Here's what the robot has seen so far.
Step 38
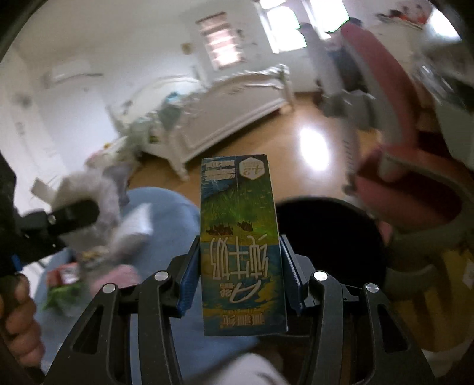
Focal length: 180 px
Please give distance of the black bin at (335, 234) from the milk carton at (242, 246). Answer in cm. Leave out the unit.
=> 30.2
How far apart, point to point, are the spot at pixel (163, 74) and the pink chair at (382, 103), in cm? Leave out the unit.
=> 381.5
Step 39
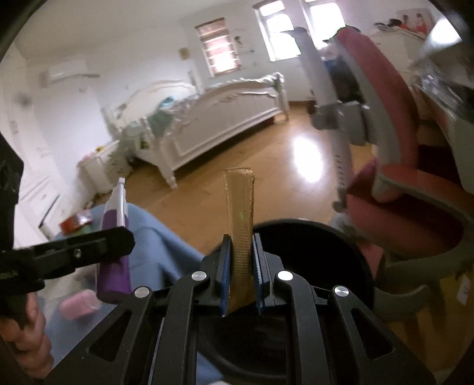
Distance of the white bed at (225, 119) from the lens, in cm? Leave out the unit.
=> 177.0
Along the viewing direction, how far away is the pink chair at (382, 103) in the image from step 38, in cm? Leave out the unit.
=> 22.9
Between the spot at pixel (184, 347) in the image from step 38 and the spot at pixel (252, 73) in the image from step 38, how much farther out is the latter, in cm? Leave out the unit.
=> 162.7
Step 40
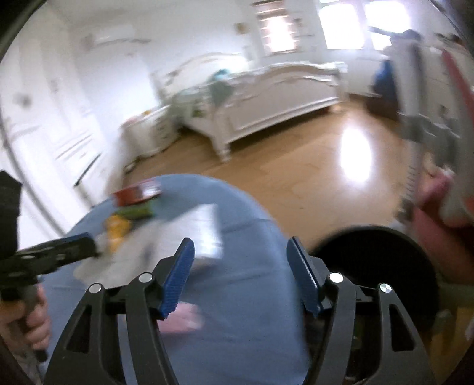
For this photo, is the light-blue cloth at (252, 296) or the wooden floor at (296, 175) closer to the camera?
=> light-blue cloth
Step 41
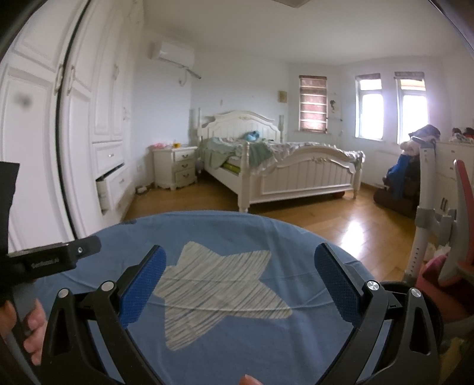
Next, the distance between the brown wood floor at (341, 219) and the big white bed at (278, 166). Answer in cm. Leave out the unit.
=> 86.4
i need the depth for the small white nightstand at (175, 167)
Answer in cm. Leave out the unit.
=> 248.5
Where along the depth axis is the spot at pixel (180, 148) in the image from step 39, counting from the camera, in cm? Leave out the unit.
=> 154.7
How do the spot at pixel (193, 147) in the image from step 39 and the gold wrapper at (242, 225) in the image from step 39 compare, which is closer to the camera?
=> gold wrapper at (242, 225) in the image from step 39
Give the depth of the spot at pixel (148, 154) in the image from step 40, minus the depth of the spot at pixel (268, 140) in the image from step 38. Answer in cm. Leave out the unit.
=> 69.5
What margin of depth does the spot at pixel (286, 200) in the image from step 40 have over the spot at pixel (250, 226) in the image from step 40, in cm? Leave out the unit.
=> 82.2
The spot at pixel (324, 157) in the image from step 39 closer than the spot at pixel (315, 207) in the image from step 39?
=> no
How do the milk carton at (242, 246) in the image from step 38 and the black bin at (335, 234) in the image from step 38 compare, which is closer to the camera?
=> milk carton
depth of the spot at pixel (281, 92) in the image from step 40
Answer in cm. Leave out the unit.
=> 153.6
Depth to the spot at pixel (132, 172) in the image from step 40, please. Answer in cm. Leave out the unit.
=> 217.8
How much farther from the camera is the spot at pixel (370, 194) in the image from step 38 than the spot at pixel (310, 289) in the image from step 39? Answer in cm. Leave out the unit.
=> 30.8
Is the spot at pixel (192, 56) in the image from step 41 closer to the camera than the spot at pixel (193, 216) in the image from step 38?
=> no
